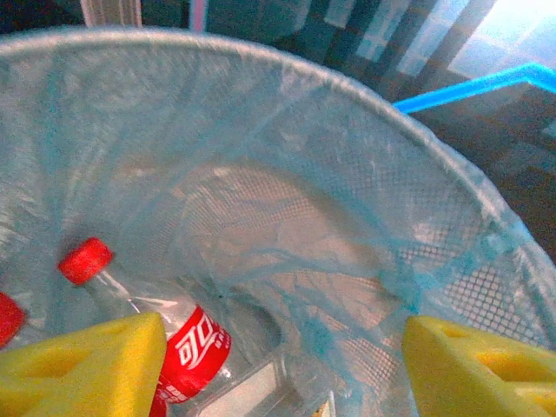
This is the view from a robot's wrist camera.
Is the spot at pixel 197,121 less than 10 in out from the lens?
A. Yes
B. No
A. Yes
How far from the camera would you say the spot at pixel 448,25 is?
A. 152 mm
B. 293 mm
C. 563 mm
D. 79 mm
B. 293 mm
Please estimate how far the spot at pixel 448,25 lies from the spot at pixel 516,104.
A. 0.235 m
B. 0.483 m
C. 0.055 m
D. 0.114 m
D. 0.114 m
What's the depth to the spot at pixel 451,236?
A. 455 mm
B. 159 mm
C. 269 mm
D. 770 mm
B. 159 mm
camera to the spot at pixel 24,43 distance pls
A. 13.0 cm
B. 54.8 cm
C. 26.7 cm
A. 13.0 cm
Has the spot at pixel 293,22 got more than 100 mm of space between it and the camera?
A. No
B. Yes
B. Yes
